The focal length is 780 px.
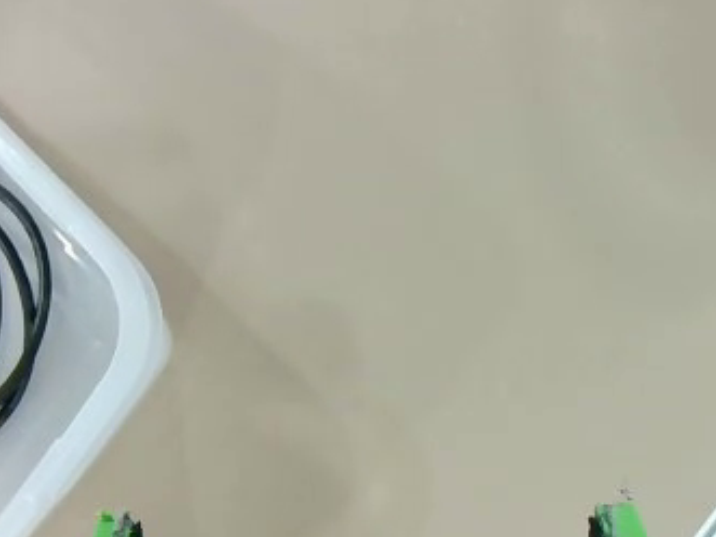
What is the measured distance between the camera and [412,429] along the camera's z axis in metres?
0.371

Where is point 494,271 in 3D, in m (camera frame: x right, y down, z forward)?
(0.067, 0.001, 0.381)

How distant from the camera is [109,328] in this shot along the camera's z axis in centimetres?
37.7

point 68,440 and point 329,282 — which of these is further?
point 329,282

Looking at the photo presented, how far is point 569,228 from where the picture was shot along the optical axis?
0.383 m

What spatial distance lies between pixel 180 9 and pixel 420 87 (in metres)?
0.138

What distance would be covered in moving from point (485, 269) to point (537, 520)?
0.126 m

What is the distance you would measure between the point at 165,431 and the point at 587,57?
29.1 cm

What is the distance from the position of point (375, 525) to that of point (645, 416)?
145 mm

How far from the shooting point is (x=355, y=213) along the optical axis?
1.271ft

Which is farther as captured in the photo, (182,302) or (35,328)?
(182,302)

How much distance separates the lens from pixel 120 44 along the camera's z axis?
407 mm

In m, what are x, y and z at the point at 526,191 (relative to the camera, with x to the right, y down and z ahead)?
(0.084, -0.039, 0.386)

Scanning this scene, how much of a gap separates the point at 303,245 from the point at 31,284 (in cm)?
14.1

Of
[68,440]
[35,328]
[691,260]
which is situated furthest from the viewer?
[691,260]

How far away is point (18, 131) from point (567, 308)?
30.7cm

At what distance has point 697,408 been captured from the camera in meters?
0.367

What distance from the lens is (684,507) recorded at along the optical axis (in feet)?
1.182

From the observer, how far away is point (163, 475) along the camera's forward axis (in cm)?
37.2

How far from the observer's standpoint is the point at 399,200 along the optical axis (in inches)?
15.26

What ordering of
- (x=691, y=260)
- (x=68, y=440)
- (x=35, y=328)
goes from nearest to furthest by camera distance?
(x=68, y=440), (x=35, y=328), (x=691, y=260)

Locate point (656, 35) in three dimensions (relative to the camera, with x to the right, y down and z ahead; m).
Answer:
(0.162, -0.129, 0.397)
